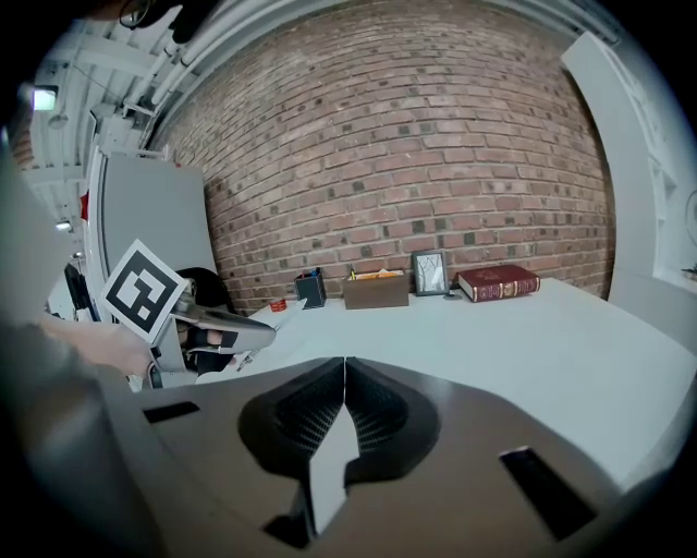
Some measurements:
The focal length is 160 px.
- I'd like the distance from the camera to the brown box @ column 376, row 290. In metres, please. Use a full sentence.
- The brown box @ column 376, row 290 is at a depth of 0.485 m.
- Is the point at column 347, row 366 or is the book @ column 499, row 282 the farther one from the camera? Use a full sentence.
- Out of the point at column 347, row 366 and the book @ column 499, row 282, the one further from the camera is the book @ column 499, row 282.
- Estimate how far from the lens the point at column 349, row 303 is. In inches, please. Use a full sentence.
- In camera coordinates, the point at column 349, row 303 has a depth of 20.4 in.
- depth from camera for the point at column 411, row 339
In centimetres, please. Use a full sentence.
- The point at column 411, row 339 appears at a camera distance of 32.1 cm.
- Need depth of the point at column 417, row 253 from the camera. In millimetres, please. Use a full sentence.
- The point at column 417, row 253 lies at roughly 536 mm from the camera.
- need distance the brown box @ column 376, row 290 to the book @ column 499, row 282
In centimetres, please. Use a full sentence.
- The segment joining the brown box @ column 376, row 290 and the book @ column 499, row 282 has a length of 35.8 cm.
